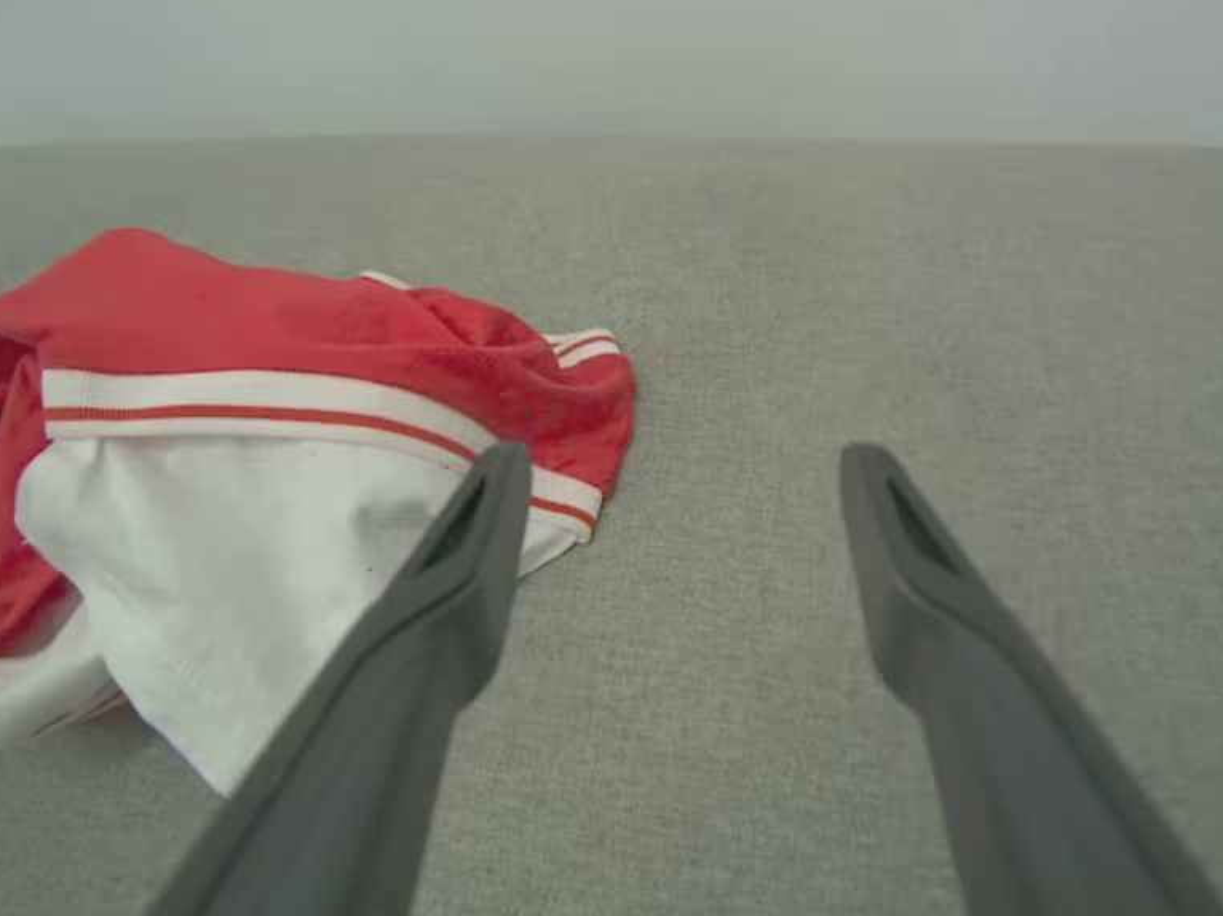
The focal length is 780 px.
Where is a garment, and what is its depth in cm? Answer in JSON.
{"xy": [235, 417], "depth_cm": 19.9}
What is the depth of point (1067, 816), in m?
0.062
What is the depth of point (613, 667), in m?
0.222
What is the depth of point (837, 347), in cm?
29.9
